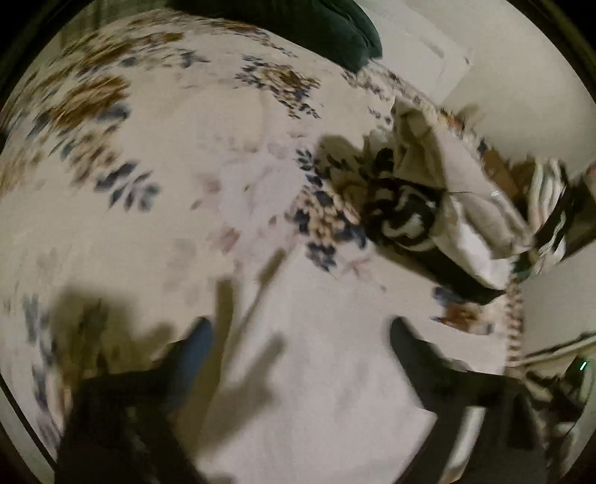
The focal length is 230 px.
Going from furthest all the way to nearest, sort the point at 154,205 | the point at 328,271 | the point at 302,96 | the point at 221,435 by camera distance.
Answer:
1. the point at 302,96
2. the point at 328,271
3. the point at 154,205
4. the point at 221,435

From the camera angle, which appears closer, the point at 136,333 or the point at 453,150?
the point at 136,333

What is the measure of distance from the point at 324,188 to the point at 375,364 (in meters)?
0.216

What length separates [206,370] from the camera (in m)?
0.156

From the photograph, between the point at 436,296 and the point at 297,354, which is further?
the point at 436,296

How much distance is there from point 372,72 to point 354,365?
3.363 feet

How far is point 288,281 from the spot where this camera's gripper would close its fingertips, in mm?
86

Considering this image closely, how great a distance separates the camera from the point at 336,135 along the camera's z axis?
34.6 centimetres

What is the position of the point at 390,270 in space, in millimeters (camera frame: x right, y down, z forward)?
(114, 23, 272)

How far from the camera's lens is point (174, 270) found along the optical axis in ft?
0.576

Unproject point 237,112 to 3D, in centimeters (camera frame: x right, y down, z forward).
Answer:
(-8.9, -20.0, 27.6)

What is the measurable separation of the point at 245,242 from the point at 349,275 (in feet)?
0.381

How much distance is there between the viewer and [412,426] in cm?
19.7

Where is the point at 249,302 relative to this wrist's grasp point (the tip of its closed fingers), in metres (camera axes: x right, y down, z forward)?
(-0.043, 0.010, 0.063)

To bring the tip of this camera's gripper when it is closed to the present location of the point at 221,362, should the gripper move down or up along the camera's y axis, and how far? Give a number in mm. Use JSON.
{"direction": "down", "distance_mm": 55}

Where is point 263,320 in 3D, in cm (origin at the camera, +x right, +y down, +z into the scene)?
(-3.2, 6.0, 19.2)

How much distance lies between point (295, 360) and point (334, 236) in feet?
0.456

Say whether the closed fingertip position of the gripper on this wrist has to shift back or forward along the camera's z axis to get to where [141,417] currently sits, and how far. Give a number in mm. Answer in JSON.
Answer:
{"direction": "back", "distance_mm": 86}

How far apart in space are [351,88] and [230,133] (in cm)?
44.0

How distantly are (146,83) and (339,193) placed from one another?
36.2 cm

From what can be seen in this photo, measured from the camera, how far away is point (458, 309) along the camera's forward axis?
29.8 cm

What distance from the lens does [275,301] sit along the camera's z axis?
204 mm

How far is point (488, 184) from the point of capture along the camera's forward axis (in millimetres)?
219

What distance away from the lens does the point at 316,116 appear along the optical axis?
1.140 feet

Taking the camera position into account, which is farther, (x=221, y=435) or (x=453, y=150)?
(x=453, y=150)

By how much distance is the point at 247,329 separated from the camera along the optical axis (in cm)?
18.4

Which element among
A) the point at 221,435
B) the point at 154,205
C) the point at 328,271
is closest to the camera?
the point at 221,435
